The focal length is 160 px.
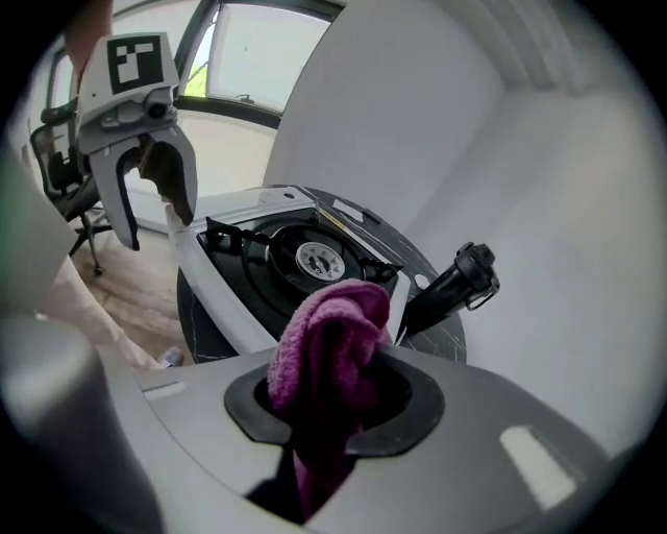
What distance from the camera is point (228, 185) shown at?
1051mm

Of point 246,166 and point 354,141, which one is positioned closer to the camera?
point 354,141

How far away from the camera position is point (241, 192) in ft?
0.75

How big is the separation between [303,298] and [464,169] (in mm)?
1204

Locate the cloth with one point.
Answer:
(327, 335)

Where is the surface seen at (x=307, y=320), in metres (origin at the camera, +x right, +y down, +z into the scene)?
(-0.013, 0.026, 0.069)

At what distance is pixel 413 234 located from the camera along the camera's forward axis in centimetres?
106.8

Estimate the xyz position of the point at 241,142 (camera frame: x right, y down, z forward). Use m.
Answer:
(-0.659, -0.852, 0.840)

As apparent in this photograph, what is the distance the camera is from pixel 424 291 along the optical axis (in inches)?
11.53

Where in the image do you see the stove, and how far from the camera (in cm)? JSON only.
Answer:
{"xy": [280, 261], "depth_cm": 16.6}

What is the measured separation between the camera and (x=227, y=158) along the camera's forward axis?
899mm

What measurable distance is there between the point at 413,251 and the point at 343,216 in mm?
342

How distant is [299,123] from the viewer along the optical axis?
60.2cm

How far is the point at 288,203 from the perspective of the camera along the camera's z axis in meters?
0.27

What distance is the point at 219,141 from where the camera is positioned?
2.611 feet

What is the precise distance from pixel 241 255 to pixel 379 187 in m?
0.96

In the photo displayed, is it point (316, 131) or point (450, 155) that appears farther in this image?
point (450, 155)

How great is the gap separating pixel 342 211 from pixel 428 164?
2.439 ft

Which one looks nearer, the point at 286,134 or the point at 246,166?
the point at 286,134
